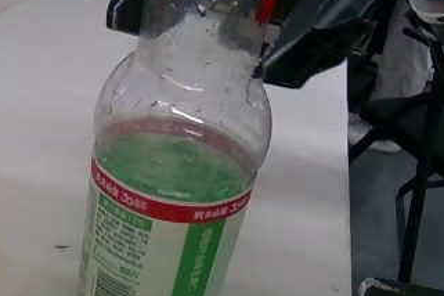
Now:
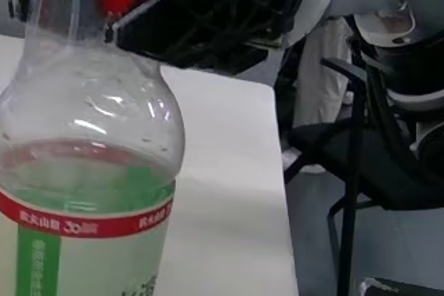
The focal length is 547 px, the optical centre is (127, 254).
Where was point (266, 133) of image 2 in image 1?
[334, 93]
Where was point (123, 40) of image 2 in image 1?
moved
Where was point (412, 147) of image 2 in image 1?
out of view
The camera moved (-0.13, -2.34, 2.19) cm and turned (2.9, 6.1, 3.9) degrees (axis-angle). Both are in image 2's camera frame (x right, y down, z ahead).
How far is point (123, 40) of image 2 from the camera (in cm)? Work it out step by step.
Same point in image 1: it moved, so can't triangulate
Estimated depth ≈ 14.8 cm
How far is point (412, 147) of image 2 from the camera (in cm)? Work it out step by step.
Same point in image 1: out of view, so can't triangulate
Estimated depth ≈ 32.7 cm
